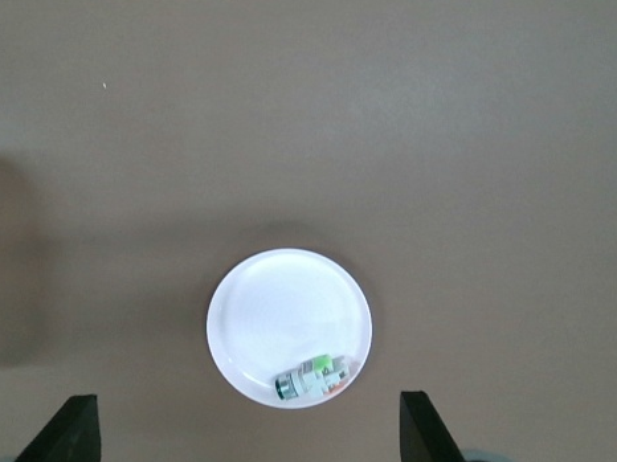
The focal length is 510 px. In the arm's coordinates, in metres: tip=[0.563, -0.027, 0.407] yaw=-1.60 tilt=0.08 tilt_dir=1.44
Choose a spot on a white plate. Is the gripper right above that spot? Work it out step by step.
White plate: pixel (287, 307)
Going straight down, the gripper lands at: (298, 229)
Offset right in the image ≈ -0.013 m
Offset up in the image ≈ -0.089 m
Image right, in the arm's axes = (cos(yaw), sin(yaw)) = (cos(-1.60), sin(-1.60)) = (-0.029, -1.000)
Image up, in the arm's axes = (-sin(yaw), cos(yaw)) = (1.000, -0.029)
Move = offset right · image right + offset up · image up = -0.013 · (-0.029, -1.000) + (-0.089) · (1.000, -0.029) = (-0.089, 0.016) m
Goal = tip + move = (0.563, -0.027) + (-0.089, 0.016) = (0.474, -0.011) m
Length of the move = √((-0.089)² + 0.016²) = 0.090 m
Lined up (within 0.02 m)? 0.090 ≥ 0.02, so no
